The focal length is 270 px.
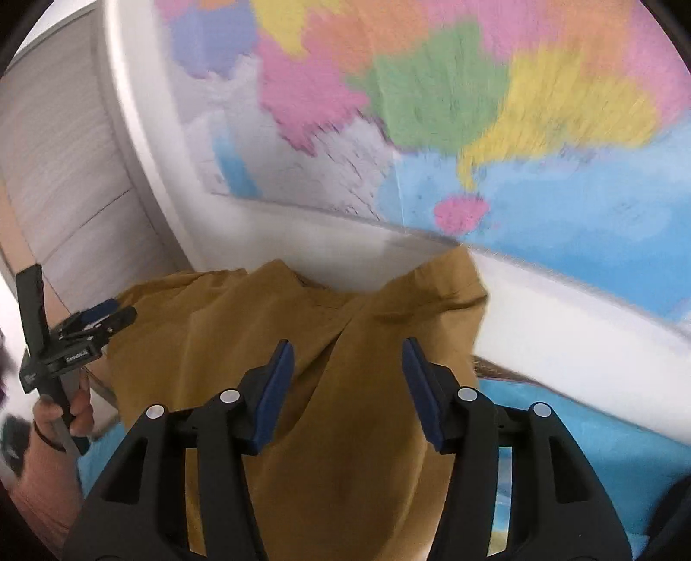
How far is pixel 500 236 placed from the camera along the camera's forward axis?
13.1 cm

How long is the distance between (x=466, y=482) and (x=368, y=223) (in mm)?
188

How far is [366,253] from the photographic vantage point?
9.16 inches

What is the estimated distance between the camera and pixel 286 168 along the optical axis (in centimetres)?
23.3

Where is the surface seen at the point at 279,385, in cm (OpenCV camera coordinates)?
(-2.4, 3.7, 8.9)

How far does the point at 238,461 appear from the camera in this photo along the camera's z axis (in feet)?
0.170

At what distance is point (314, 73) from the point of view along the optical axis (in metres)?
0.138

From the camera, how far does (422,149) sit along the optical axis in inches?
5.20

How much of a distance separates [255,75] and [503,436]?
0.945 ft

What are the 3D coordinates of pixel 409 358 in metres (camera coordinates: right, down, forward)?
(0.025, 0.031, 0.102)

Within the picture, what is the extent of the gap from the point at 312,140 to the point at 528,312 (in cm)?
20.2

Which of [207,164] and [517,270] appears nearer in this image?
[517,270]

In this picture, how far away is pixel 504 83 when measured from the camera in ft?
0.251

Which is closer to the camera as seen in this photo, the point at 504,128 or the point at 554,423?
the point at 554,423

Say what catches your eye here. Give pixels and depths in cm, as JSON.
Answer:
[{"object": "coloured map", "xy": [432, 108], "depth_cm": 11.0}]

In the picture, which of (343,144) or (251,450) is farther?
(343,144)

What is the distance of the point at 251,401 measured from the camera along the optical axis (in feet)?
0.244

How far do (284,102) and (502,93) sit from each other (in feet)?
0.544
